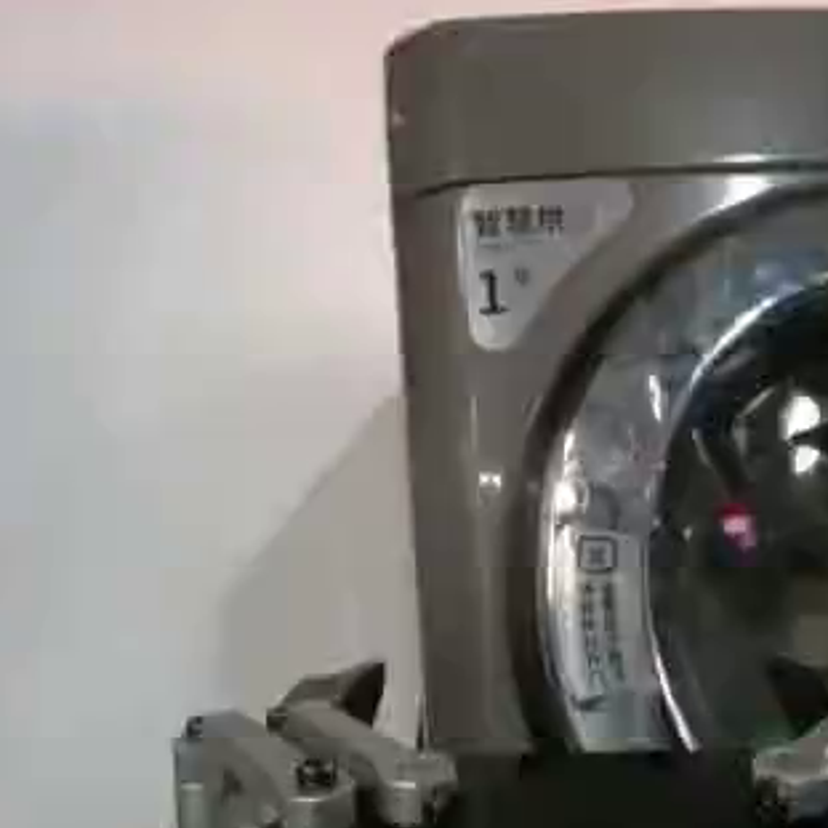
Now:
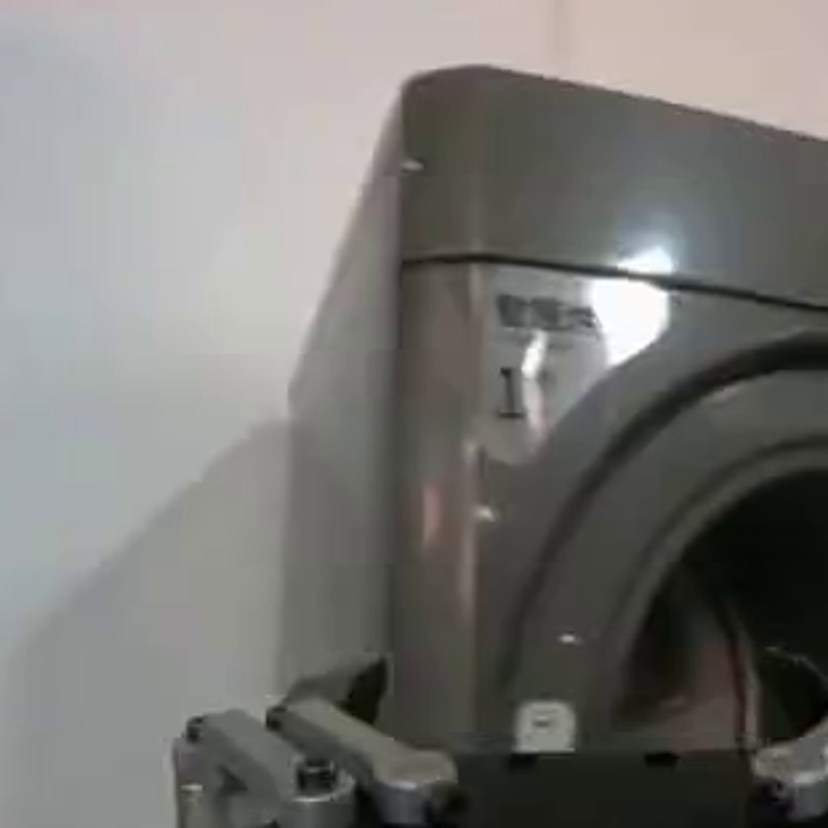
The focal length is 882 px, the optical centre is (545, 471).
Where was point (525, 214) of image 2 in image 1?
[491, 137]
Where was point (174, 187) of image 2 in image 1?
[294, 204]
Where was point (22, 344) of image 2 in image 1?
[193, 361]
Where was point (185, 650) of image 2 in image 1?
[357, 601]
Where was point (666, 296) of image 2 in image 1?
[631, 184]
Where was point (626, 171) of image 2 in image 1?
[581, 79]
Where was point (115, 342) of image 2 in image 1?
[265, 346]
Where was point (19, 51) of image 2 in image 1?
[156, 117]
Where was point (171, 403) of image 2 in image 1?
[317, 390]
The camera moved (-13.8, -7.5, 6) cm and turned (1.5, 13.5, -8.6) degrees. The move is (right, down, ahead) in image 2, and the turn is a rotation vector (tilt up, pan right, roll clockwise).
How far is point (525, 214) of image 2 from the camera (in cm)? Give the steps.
Same point in image 1: (491, 137)
Lens distortion: small
With the camera's turn undone = (491, 137) rotated by (-1.5, -13.5, 8.6) degrees = (329, 131)
Parallax in x = 329 - 525 = -196 px
Pixels from centre = 329 - 545 = -216 px
Depth = (focal length * move right - pixels from centre * move ahead) / parallax = (882 * (-13.8) - (-216) * 6) / (-196) = (-12171.6 - (-1296)) / (-196) = -10875.6 / (-196) = 55.5 cm
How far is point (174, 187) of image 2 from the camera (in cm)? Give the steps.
Same point in image 1: (294, 204)
Lens distortion: small
With the camera's turn undone = (294, 204) rotated by (-1.5, -13.5, 8.6) degrees = (100, 151)
Parallax in x = 100 - 174 = -74 px
Pixels from centre = 100 - 545 = -445 px
Depth = (focal length * move right - pixels from centre * move ahead) / parallax = (882 * (-13.8) - (-445) * 6) / (-74) = (-12171.6 - (-2670)) / (-74) = -9501.6 / (-74) = 128.4 cm
